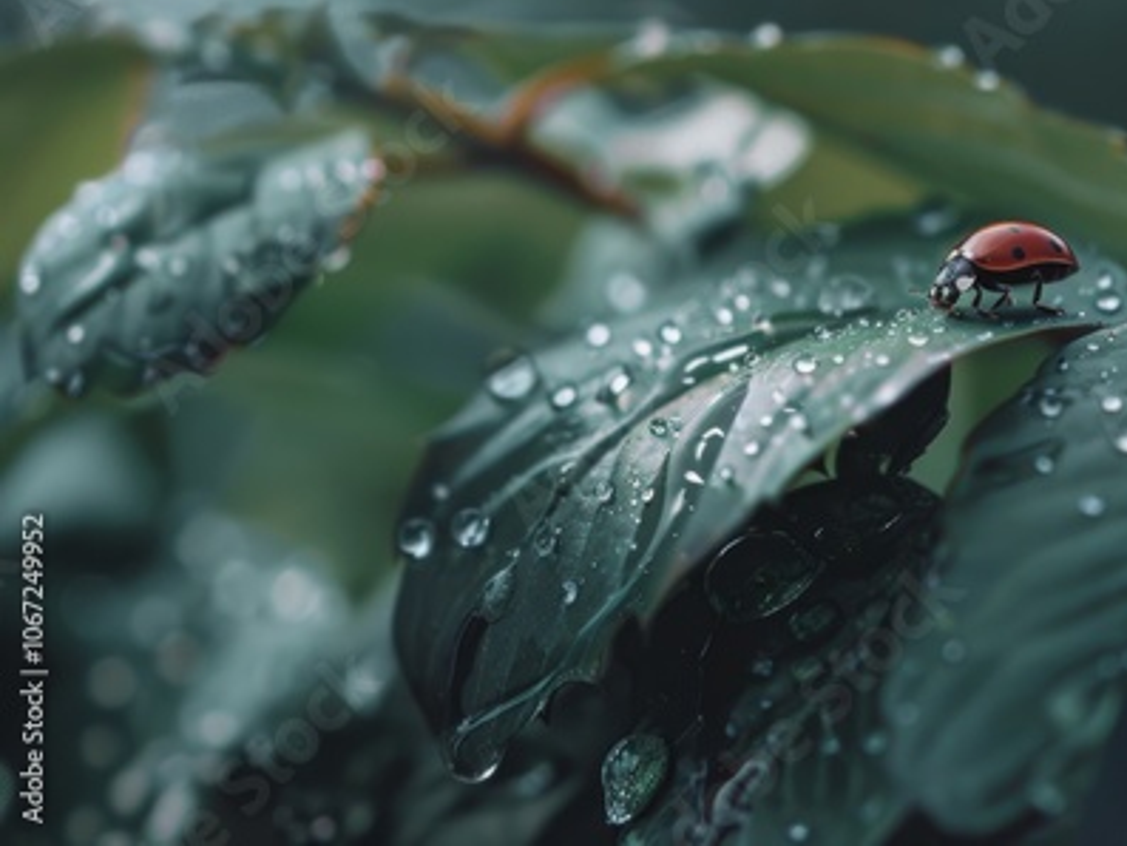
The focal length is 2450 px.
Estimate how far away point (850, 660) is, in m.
0.105
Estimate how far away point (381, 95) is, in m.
0.162
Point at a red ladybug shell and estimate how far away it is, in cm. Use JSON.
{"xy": [1017, 248], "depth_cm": 12.2}
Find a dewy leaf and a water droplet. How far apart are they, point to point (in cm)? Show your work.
Dewy leaf: at (654, 458), depth ≈ 11.3 cm
Water droplet: at (631, 776), depth ≈ 11.3 cm
Gap in the image plane ≈ 1.5 cm
Depth gap = 11.3 - 11.3 = 0.0 cm
Straight-line distance = √(gap in the image plane² + depth gap²) = √(1.5² + 0.0²) = 1.5 cm
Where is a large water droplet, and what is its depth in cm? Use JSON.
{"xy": [759, 577], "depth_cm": 11.3}
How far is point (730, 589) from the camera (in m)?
0.113
